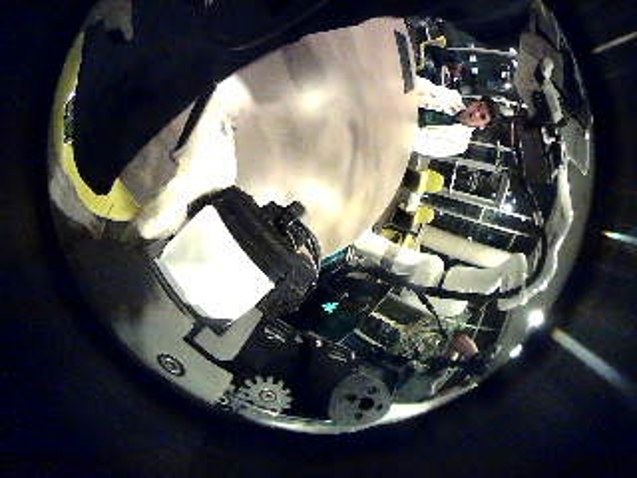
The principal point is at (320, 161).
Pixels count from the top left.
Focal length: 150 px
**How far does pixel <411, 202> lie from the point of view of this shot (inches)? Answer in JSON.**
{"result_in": 132.6}

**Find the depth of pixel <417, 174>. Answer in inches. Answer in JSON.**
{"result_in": 104.6}

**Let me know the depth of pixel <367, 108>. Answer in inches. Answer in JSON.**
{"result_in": 12.3}

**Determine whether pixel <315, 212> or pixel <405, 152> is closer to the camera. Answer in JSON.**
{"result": "pixel <315, 212>"}

